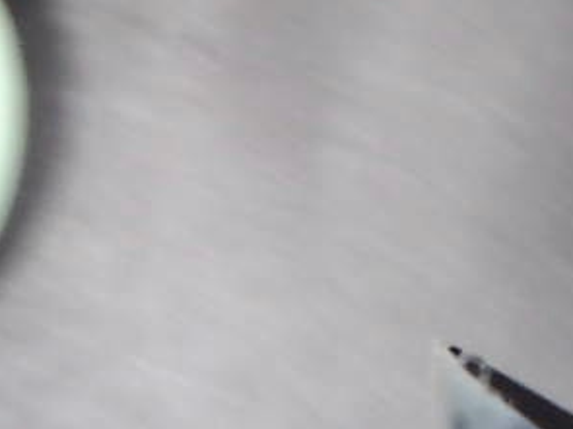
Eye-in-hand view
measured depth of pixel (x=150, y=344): 31.6 centimetres
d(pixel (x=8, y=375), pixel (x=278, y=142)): 13.6 centimetres
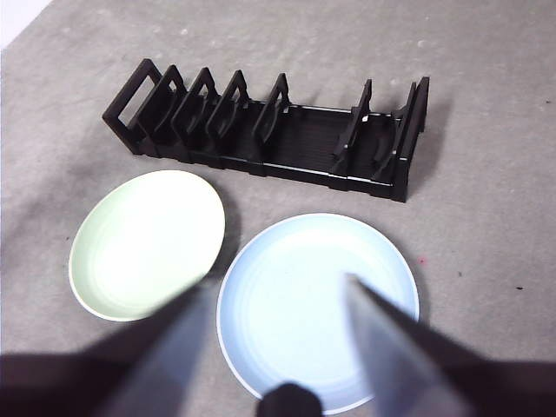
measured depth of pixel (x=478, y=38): 54.5 centimetres
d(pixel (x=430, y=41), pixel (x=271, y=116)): 25.9 centimetres
